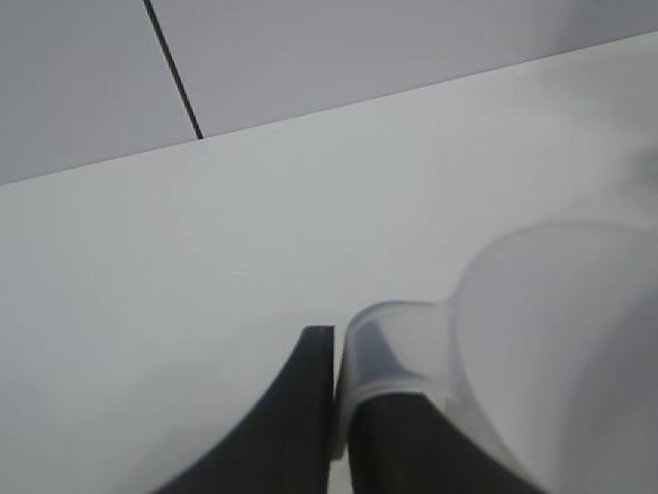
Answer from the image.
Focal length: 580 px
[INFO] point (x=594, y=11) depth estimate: 36 centimeters
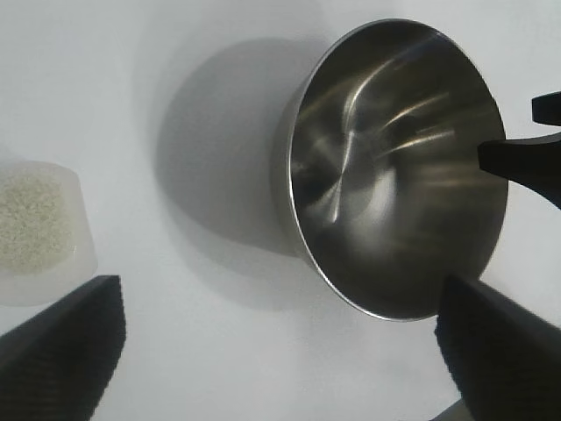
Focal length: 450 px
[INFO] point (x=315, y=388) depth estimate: 42 centimeters
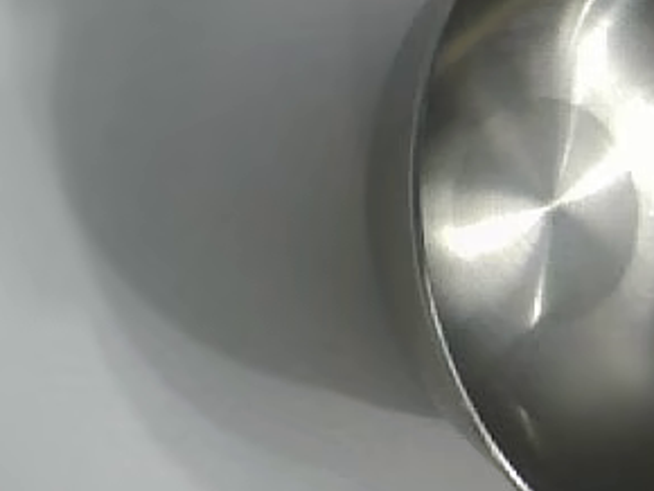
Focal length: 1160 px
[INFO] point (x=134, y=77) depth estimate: 35 centimeters
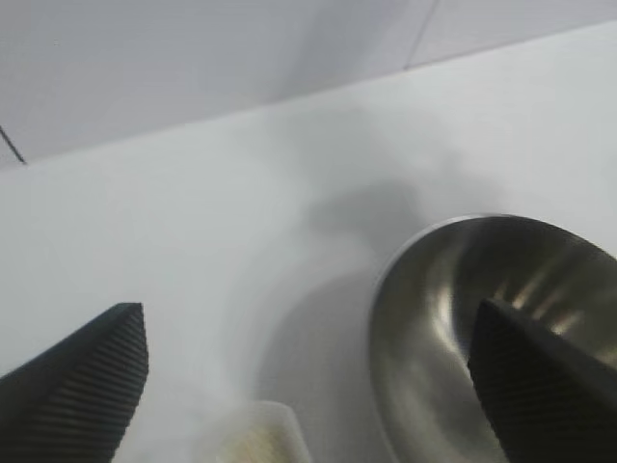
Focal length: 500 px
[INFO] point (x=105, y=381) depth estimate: 10 centimeters
